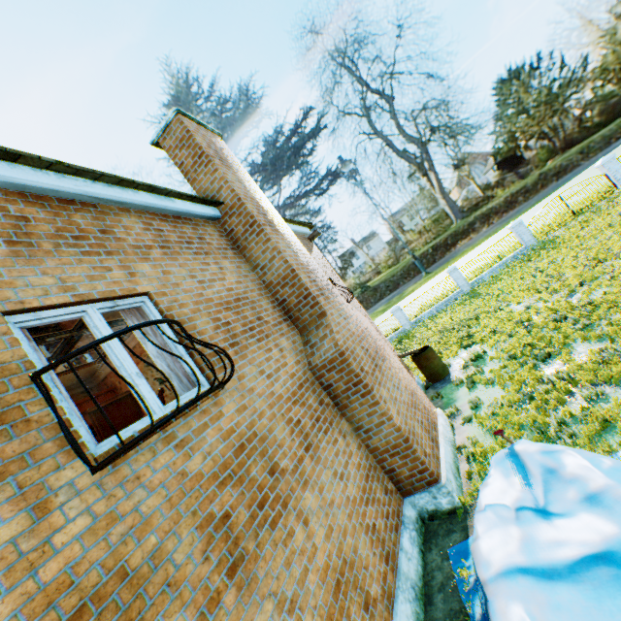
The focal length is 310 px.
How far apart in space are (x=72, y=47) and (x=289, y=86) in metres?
38.6

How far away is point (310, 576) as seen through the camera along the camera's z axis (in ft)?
12.7

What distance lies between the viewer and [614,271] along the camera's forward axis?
1030cm

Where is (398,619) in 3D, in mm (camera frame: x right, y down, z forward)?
(1230, 4327, 4348)

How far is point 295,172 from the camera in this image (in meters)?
75.9

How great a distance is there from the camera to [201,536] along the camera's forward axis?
10.5 ft

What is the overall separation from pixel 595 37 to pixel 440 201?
32103 millimetres

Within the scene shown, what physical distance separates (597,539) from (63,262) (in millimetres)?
6715

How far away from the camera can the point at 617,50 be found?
4544cm

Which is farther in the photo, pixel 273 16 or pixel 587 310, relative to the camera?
pixel 273 16

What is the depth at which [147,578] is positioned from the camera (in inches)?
105

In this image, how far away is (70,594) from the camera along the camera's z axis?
90.5 inches

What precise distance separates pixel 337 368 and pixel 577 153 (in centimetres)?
7293

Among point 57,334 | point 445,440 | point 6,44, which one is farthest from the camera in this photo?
point 6,44

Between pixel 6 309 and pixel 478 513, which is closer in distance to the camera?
pixel 6 309

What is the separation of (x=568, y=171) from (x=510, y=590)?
75717 mm

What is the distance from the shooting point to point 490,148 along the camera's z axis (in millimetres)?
61844

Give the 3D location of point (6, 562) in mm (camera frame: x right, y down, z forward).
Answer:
(-2120, 1755, 2164)

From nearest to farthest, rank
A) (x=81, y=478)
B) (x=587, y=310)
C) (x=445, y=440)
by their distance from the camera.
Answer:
(x=81, y=478)
(x=445, y=440)
(x=587, y=310)

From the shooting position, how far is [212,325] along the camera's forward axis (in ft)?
17.6

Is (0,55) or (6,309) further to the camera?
(0,55)

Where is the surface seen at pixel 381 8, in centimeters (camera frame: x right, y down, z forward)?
(1242, -5263, 5406)

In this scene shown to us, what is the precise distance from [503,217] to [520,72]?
25.4m
